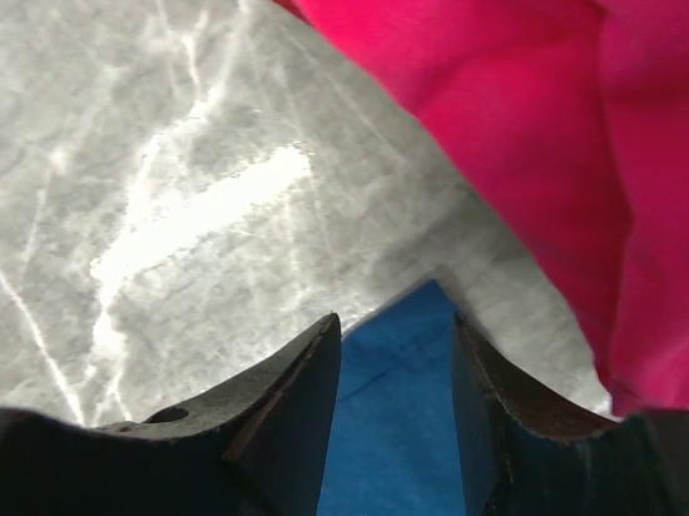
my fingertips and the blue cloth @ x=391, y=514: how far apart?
Roughly 0.103 m
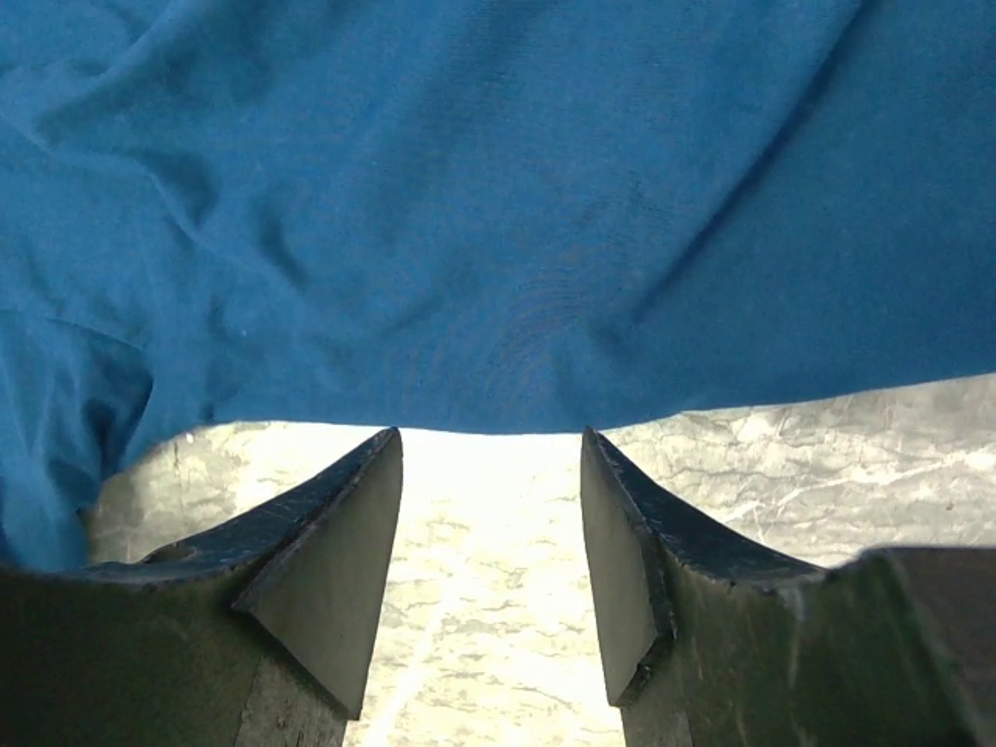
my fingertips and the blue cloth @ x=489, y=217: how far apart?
Roughly 0.104 m
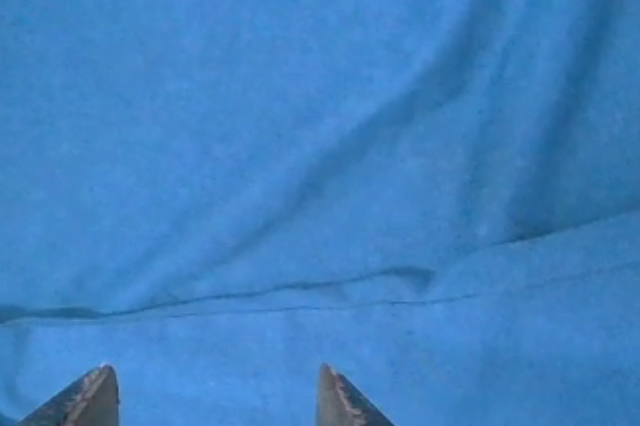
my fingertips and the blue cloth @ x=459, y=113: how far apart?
Roughly 0.137 m
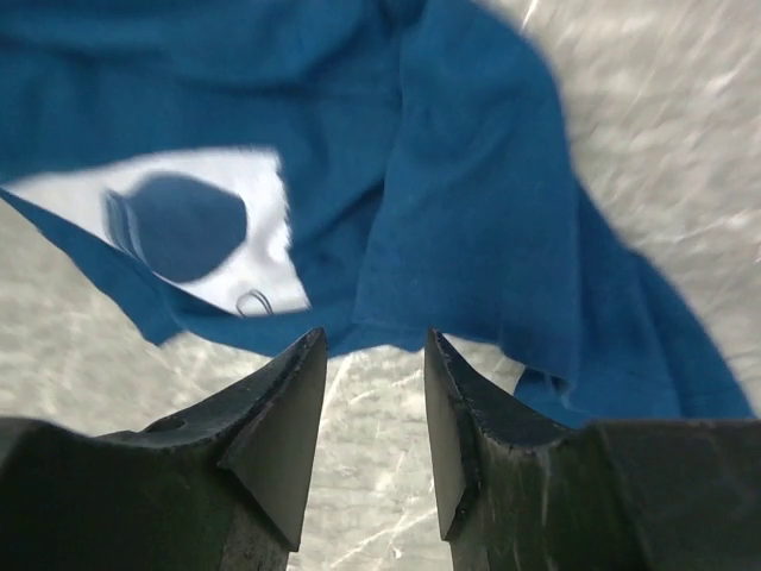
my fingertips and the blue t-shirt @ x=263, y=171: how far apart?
Roughly 0.118 m
